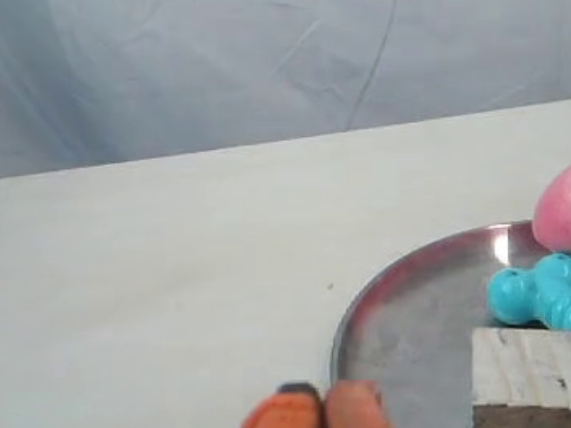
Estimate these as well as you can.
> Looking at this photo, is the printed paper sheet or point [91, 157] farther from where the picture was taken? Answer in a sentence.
I can't answer that: there isn't a printed paper sheet in the photo.
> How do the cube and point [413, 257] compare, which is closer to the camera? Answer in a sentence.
Between point [413, 257] and the cube, the nearer to the camera turns out to be the cube.
